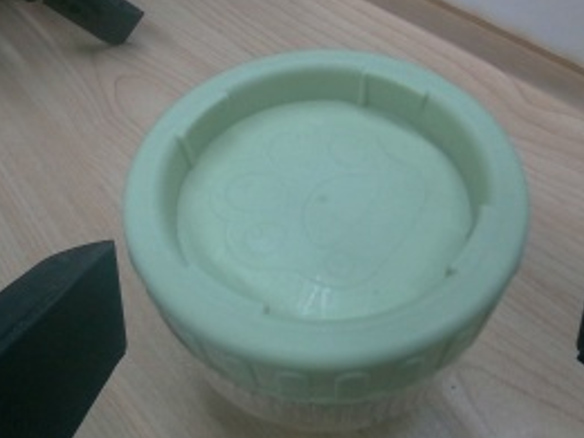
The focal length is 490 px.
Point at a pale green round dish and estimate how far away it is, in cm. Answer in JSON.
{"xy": [329, 207], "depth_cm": 10.4}
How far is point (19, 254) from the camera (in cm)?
17.8
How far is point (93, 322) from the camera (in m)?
0.079
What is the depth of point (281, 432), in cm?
13.9
